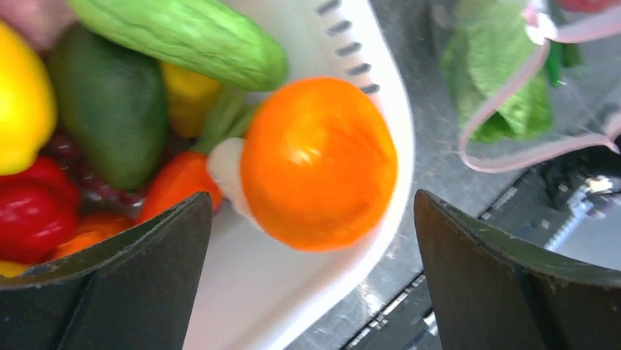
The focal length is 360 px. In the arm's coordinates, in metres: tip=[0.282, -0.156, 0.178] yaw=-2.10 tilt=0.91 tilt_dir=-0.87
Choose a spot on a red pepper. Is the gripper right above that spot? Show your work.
Red pepper: at (18, 217)
Going straight down, the gripper lands at: (299, 191)
Offset right in the picture ≈ -0.126 m
Offset up in the picture ≈ -0.016 m
Picture right, in the arm's axes = (cos(yaw), sin(yaw)) = (cos(-2.10), sin(-2.10)) = (-0.505, -0.863)
Picture up, in the arm's axes = (-sin(yaw), cos(yaw)) = (0.863, -0.505)
Move = offset right × picture right + offset up × picture up = -0.126 × (-0.505, -0.863) + (-0.016) × (0.863, -0.505) = (0.050, 0.117) m
New position = tip + move = (0.282, -0.156) + (0.050, 0.117) = (0.332, -0.039) m
Distance to move = √(0.050² + 0.117²) = 0.127 m
Lined up (within 0.02 m)? 0.127 ≥ 0.02, so no
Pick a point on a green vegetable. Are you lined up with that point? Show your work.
Green vegetable: at (135, 4)
Going straight down, the gripper lands at: (299, 191)
Offset right in the picture ≈ -0.066 m
Offset up in the picture ≈ 0.084 m
Picture right, in the arm's axes = (cos(yaw), sin(yaw)) = (cos(-2.10), sin(-2.10)) = (-0.505, -0.863)
Picture up, in the arm's axes = (-sin(yaw), cos(yaw)) = (0.863, -0.505)
Move = offset right × picture right + offset up × picture up = -0.066 × (-0.505, -0.863) + 0.084 × (0.863, -0.505) = (0.106, 0.015) m
New position = tip + move = (0.282, -0.156) + (0.106, 0.015) = (0.388, -0.141) m
Distance to move = √(0.106² + 0.015²) = 0.107 m
Lined up (within 0.02 m)? 0.107 ≥ 0.02, so no
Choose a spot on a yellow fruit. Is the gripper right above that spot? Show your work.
Yellow fruit: at (6, 96)
Going straight down, the gripper lands at: (299, 191)
Offset right in the picture ≈ -0.121 m
Offset up in the picture ≈ 0.044 m
Picture right, in the arm's axes = (cos(yaw), sin(yaw)) = (cos(-2.10), sin(-2.10)) = (-0.505, -0.863)
Picture up, in the arm's axes = (-sin(yaw), cos(yaw)) = (0.863, -0.505)
Move = offset right × picture right + offset up × picture up = -0.121 × (-0.505, -0.863) + 0.044 × (0.863, -0.505) = (0.099, 0.082) m
New position = tip + move = (0.282, -0.156) + (0.099, 0.082) = (0.381, -0.074) m
Distance to move = √(0.099² + 0.082²) = 0.129 m
Lined up (within 0.02 m)? 0.129 ≥ 0.02, so no
